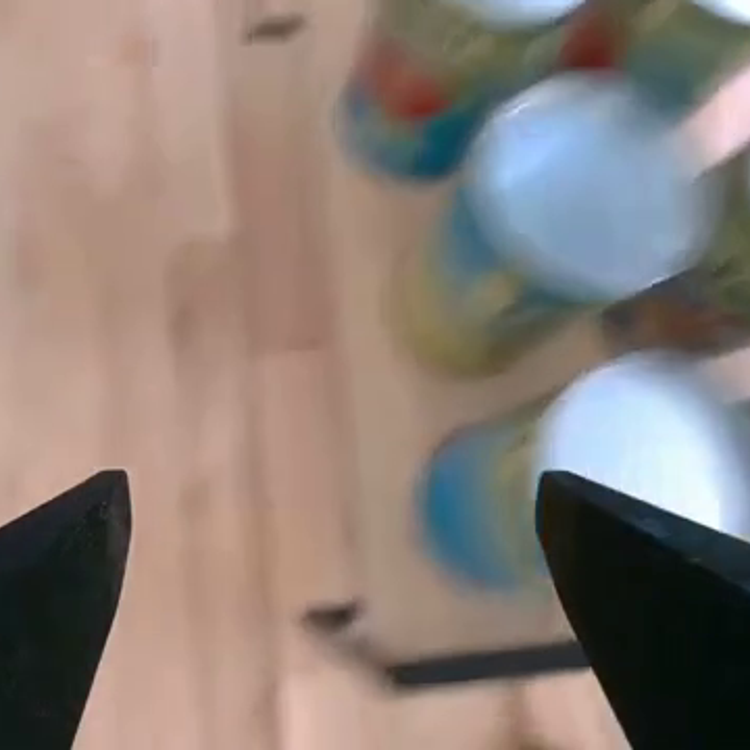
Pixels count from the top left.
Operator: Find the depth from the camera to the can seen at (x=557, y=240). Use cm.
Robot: The camera is 18.3 cm from the can seen at (x=557, y=240).
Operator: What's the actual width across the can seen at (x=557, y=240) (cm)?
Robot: Roughly 5.7 cm.
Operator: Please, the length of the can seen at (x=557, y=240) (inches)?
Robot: My estimate is 4.3 in.
